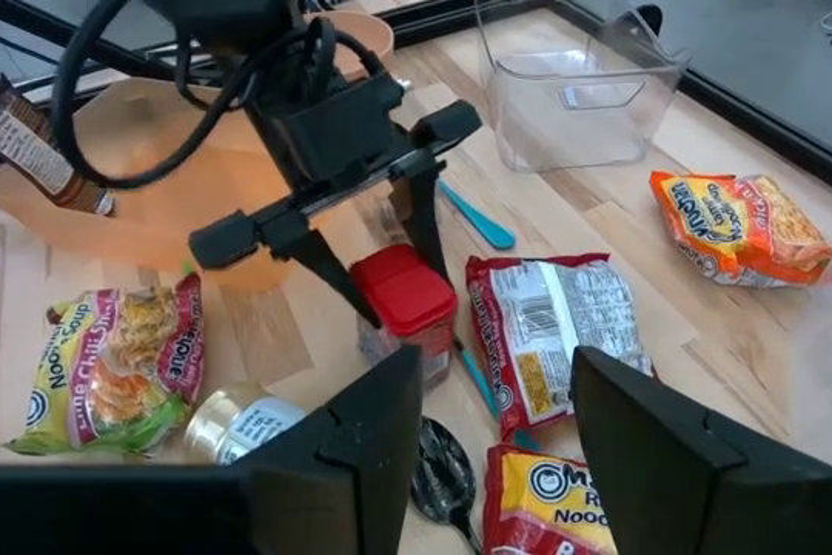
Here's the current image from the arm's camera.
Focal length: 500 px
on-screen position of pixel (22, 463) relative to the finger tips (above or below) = below
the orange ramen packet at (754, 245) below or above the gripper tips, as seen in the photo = above
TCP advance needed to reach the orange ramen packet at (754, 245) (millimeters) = 257
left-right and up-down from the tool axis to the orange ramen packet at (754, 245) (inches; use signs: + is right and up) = (8.3, -1.9)
